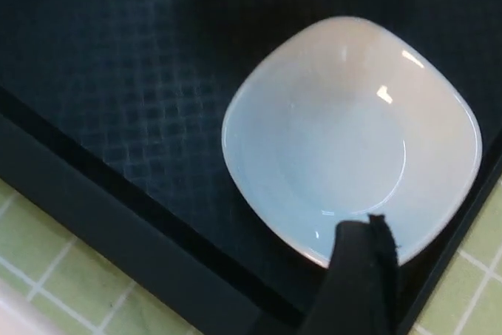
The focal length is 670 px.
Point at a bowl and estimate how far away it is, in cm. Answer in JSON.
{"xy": [353, 140], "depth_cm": 37.4}
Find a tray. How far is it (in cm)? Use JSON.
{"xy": [106, 31], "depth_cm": 38.7}
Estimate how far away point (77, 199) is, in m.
0.329
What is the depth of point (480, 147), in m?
0.357
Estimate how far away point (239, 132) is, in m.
0.362
